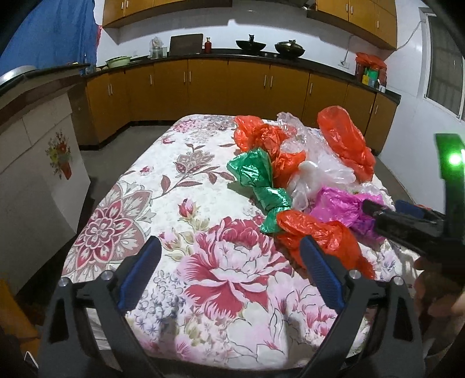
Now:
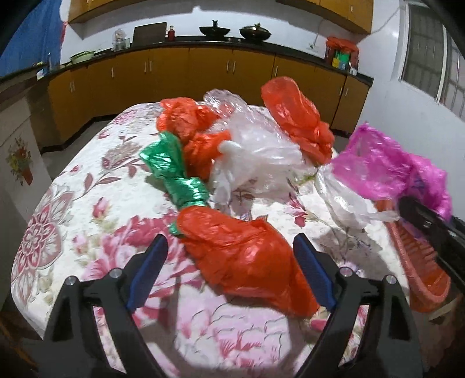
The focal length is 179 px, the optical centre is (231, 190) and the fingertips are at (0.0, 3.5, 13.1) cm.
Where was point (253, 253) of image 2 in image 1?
[337, 242]
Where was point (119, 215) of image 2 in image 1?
[209, 216]
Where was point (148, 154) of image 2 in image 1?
[236, 165]
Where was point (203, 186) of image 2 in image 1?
[288, 195]
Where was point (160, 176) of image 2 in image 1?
[248, 185]
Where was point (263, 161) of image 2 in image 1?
[330, 179]
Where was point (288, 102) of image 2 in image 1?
[340, 128]
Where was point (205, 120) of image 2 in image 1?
[280, 140]
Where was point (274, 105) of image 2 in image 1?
[328, 129]
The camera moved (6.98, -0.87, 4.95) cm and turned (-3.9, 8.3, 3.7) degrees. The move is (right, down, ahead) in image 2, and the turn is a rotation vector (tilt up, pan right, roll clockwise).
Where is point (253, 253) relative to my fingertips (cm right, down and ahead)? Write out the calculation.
Same point in image 1: (337, 242)
Lens distortion: too large to triangulate
Depth by eye ~ 11.7 cm
Right of the camera ~ 1.5 cm
Down from the camera ~ 4.3 cm
From the fingertips = (right, down, depth) - fingertips = (1.5, 4.3, 11.7) - (0.0, 3.5, 13.1) = (1.5, 0.8, -1.4) cm
Between the fingers? yes
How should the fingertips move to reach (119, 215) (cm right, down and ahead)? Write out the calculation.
Same point in image 1: (209, 216)
Lens distortion: too large to triangulate
Depth by eye ~ 17.6 cm
Right of the camera ~ -12.9 cm
Down from the camera ~ 2.9 cm
From the fingertips = (right, down, depth) - fingertips = (-12.9, 2.9, 17.6) - (0.0, 3.5, 13.1) = (-12.9, -0.6, 4.5) cm
Between the fingers? no
